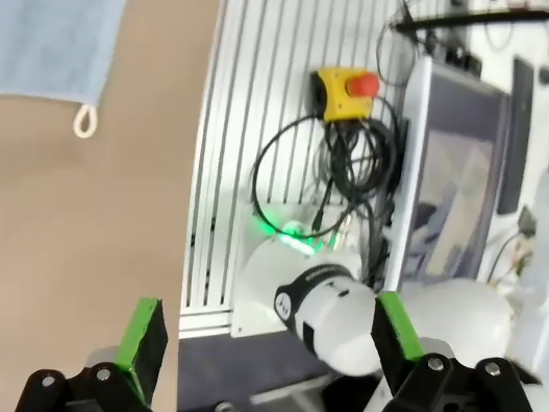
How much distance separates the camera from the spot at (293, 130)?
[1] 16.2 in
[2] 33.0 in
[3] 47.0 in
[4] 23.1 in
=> 4
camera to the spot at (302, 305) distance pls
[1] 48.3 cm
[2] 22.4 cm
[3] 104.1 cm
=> 1
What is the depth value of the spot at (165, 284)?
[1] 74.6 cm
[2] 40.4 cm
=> 2
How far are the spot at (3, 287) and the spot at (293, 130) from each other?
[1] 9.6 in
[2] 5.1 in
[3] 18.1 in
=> 3
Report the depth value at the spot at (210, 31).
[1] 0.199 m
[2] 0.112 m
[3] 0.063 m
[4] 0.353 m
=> 4
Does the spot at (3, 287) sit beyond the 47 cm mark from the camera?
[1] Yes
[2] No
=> 2
